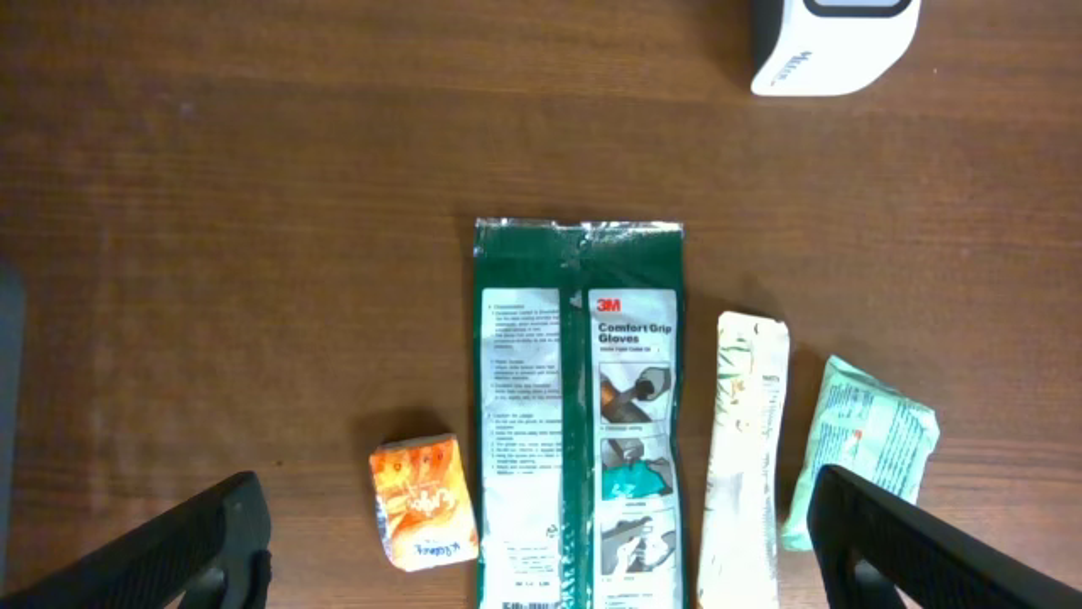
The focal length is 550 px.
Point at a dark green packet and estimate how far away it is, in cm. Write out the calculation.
Position in the image: (577, 285)
Edge pixels: (477, 415), (676, 412)
Span in pixels = √((676 − 477)² + (415 − 412)²) = 199 px
True span ≈ 12.9 cm
Depth = focal length × true span / span in pixels = 550 × 12.9 / 199 = 35.7 cm
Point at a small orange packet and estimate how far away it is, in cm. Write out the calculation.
Position in the image: (426, 521)
Edge pixels: (410, 439), (435, 566)
Span in pixels = √((435 − 410)² + (566 − 439)²) = 129 px
True span ≈ 7.7 cm
Depth = focal length × true span / span in pixels = 550 × 7.7 / 129 = 32.8 cm
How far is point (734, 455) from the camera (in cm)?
33.8
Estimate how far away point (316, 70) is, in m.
0.36
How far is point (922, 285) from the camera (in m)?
0.40
